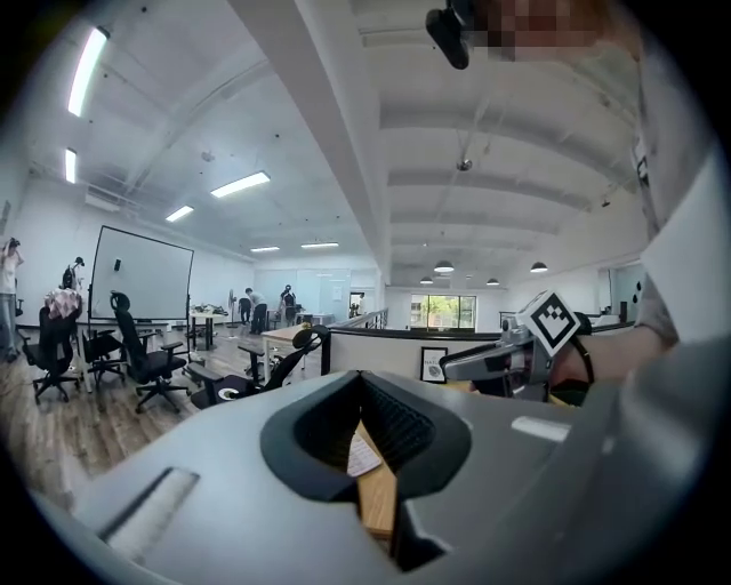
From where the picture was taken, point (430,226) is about 202.1 inches away.
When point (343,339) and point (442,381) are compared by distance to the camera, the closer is point (442,381).
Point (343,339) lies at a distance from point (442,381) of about 25.2 inches.
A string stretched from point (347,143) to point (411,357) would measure 55.0 inches.
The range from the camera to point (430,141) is 90.9 inches.
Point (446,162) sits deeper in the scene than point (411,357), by 70.9 inches.
